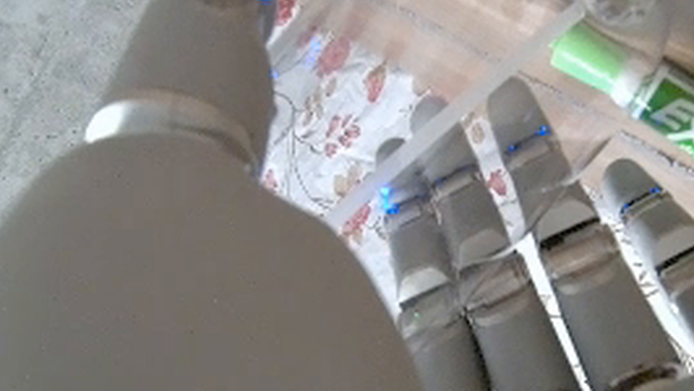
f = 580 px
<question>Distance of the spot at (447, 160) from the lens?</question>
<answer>It's about 11.0 centimetres away.</answer>
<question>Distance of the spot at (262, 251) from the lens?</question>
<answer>It's about 5.3 centimetres away.</answer>
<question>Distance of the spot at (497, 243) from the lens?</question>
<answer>It's about 11.0 centimetres away.</answer>
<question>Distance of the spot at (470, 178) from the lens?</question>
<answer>It's about 11.0 centimetres away.</answer>
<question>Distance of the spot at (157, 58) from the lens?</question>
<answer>It's about 8.5 centimetres away.</answer>
